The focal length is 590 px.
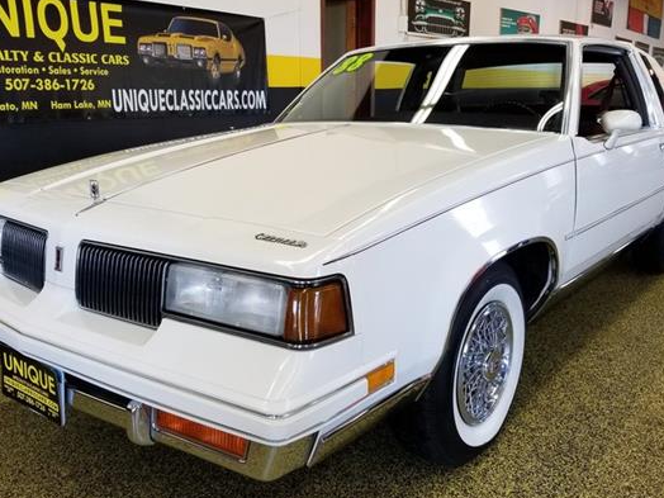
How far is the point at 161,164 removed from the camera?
2005 millimetres

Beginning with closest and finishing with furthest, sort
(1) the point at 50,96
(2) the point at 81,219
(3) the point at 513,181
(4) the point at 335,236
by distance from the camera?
(4) the point at 335,236, (2) the point at 81,219, (3) the point at 513,181, (1) the point at 50,96

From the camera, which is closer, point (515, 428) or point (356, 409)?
point (356, 409)

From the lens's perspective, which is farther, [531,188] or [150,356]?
[531,188]

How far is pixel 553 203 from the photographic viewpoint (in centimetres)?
202

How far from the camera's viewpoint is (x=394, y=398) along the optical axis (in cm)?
142

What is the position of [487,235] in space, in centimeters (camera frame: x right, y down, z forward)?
(44, -4, 168)

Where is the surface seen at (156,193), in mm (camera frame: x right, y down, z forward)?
(-493, -156, 1662)

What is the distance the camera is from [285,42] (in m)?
6.12

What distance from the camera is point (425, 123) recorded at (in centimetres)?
252

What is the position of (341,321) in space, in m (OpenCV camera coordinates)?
(0.02, 0.16, 1.28)

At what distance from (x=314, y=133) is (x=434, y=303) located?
1.19 metres

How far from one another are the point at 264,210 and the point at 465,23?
319 inches

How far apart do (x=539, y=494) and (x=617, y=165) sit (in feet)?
4.79

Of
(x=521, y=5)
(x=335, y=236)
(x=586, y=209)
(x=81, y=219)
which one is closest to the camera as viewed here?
(x=335, y=236)

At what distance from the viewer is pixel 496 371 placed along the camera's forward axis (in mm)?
1993

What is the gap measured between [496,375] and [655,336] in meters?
1.42

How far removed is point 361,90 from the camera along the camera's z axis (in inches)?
114

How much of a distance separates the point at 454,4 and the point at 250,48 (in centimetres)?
392

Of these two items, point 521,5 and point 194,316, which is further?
point 521,5

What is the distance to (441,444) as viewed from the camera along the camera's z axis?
5.70 ft

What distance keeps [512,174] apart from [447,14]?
721 centimetres

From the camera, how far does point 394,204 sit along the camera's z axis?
144cm
